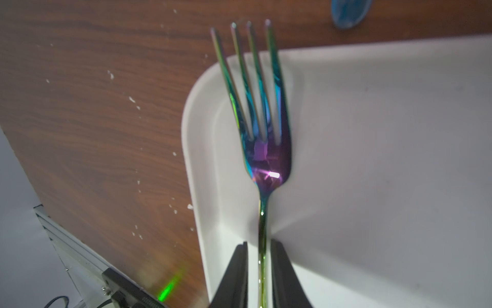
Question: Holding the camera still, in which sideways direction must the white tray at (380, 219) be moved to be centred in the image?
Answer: left

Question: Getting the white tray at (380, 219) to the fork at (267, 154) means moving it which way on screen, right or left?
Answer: left

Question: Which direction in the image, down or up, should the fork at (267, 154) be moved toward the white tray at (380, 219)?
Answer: down

